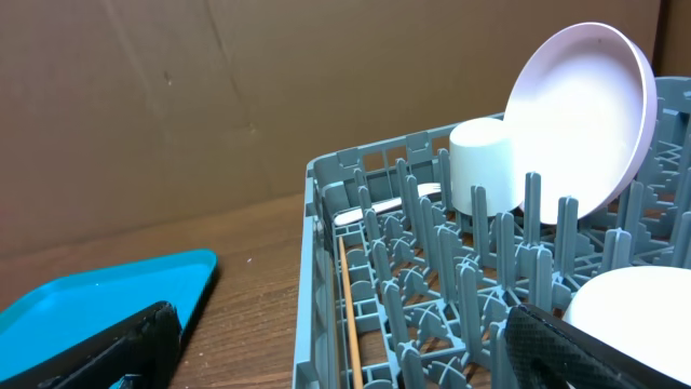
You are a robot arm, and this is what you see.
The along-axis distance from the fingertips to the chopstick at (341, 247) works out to 28 centimeters.
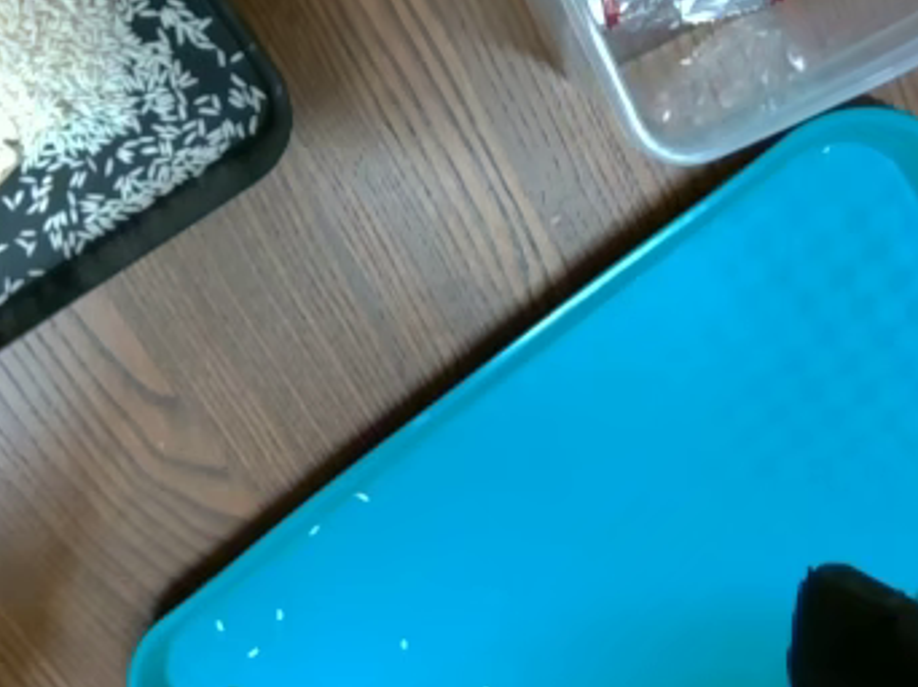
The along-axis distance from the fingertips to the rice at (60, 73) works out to 24 centimeters.
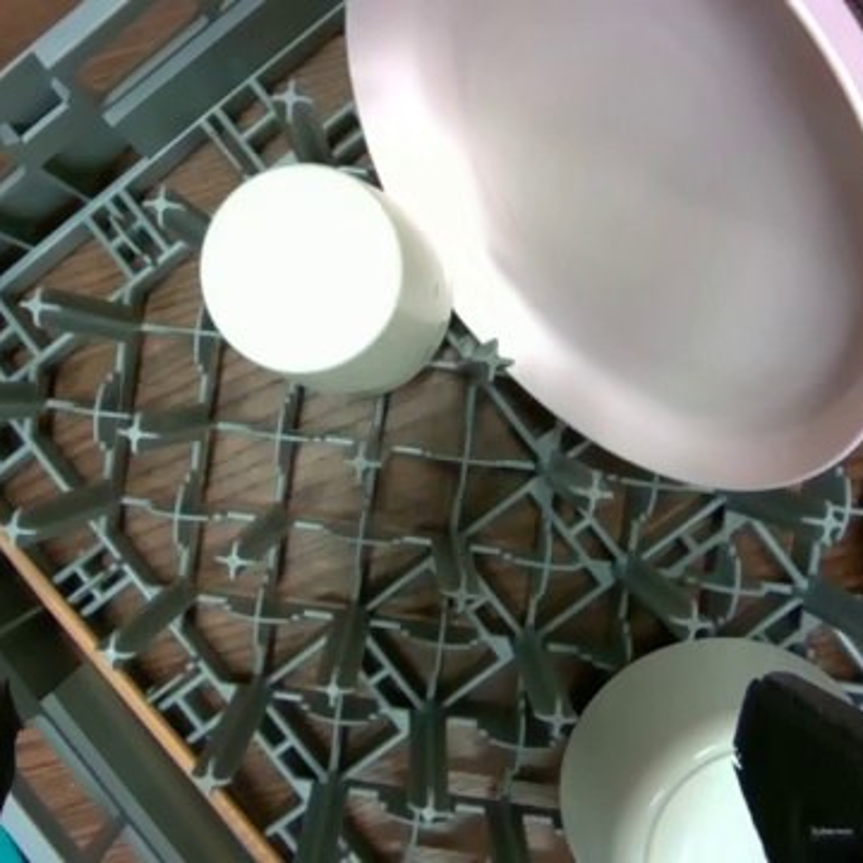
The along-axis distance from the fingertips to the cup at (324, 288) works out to 13 centimeters.
